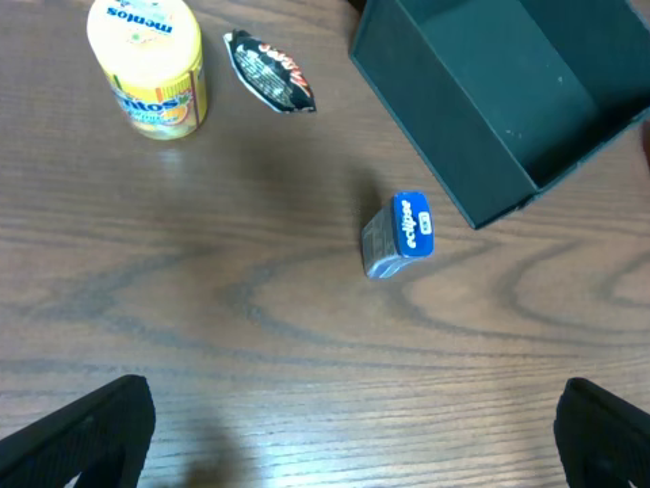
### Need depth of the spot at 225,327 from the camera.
Close to 29.5 cm.

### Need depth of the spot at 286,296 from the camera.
Close to 30.7 cm.

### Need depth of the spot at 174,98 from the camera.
Close to 26.4 cm.

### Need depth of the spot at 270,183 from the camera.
Close to 32.4 cm.

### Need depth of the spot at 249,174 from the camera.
Close to 32.3 cm.

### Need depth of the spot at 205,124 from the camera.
Close to 32.5 cm.

